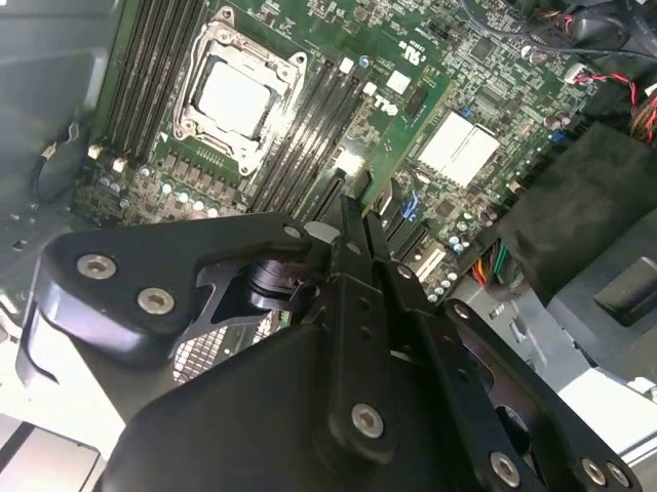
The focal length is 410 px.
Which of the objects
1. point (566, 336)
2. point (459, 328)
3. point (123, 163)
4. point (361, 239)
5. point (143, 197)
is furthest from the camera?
point (143, 197)

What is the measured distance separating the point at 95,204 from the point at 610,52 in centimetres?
40.1

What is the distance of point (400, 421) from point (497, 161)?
273 mm

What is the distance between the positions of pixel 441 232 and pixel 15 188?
12.25 inches

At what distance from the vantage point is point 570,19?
252 millimetres

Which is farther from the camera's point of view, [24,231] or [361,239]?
[24,231]

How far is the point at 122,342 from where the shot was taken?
68 mm

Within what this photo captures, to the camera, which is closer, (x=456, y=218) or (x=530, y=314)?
(x=530, y=314)

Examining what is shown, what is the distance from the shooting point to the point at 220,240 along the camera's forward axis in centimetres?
9.8

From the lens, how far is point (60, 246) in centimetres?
7.4

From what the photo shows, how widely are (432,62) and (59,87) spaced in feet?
0.807

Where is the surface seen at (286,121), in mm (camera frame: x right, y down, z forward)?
(-30, -90, 299)

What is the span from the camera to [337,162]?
315mm

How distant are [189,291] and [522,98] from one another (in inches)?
11.15

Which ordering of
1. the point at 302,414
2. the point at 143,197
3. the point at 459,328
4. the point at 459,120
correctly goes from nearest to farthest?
the point at 302,414 < the point at 459,328 < the point at 459,120 < the point at 143,197

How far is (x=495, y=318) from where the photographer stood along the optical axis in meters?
0.299

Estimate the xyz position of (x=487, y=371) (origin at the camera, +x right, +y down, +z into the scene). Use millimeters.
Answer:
(43, 34, 108)

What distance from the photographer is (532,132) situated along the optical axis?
293mm

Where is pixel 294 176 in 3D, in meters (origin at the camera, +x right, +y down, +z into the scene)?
(-0.026, -0.052, 0.321)

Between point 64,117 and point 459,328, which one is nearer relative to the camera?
point 459,328

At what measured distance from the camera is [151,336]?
6.8 cm

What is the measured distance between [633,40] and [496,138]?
0.311 feet

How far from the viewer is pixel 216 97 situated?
0.289m
